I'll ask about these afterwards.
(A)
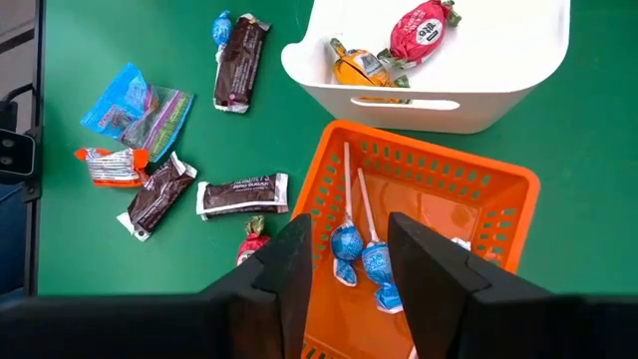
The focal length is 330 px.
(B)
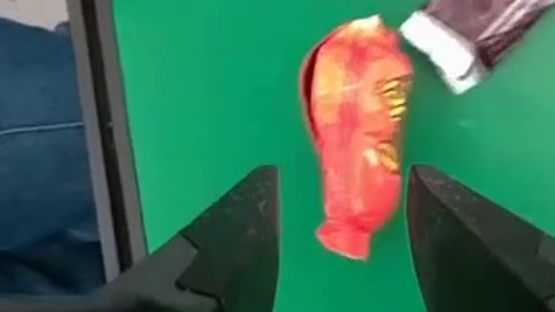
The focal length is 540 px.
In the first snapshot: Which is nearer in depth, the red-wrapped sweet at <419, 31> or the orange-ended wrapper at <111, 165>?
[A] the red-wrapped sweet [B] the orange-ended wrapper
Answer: [A] the red-wrapped sweet
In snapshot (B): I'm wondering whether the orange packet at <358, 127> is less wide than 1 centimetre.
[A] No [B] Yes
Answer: [A] No
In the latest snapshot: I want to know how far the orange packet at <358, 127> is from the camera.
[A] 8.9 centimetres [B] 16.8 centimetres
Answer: [B] 16.8 centimetres
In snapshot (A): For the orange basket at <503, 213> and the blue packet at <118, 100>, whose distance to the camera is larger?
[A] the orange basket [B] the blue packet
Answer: [B] the blue packet
